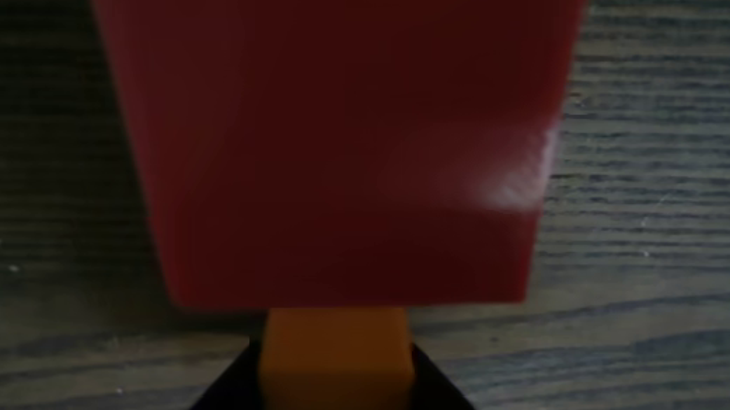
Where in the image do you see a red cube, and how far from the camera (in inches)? x=339, y=125, 2.1 in
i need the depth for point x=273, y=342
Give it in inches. 3.1
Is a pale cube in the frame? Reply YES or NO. NO
